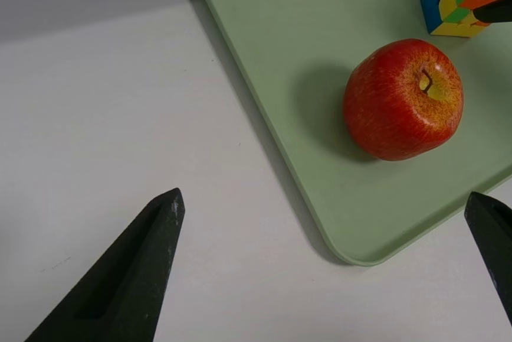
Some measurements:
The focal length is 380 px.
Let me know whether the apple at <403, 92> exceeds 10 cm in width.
No

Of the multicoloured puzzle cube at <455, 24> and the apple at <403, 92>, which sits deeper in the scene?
the multicoloured puzzle cube

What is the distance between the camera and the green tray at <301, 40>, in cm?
Roughly 29.2 cm from the viewpoint.

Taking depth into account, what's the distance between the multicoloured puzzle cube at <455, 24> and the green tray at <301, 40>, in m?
Around 0.149 m.

